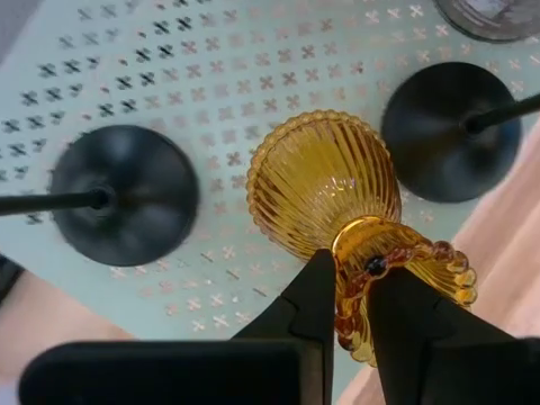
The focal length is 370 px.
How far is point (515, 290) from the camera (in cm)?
35.5
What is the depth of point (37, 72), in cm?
17.2
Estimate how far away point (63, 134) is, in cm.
17.5
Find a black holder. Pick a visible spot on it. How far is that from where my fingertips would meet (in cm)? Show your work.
Where the fingertips would meet: at (352, 269), depth ≈ 11.0 cm
Black holder: at (122, 200), depth ≈ 16.0 cm
Forward = object depth - fingertip depth = 16.0 - 11.0 = 5.0 cm
Right of the fingertips ≈ -9.7 cm
Down from the fingertips ≈ -2.1 cm
Straight-line distance = sqrt(forward^2 + right^2 + down^2) = sqrt(5.0^2 + (-9.7)^2 + (-2.1)^2) = 11.1 cm
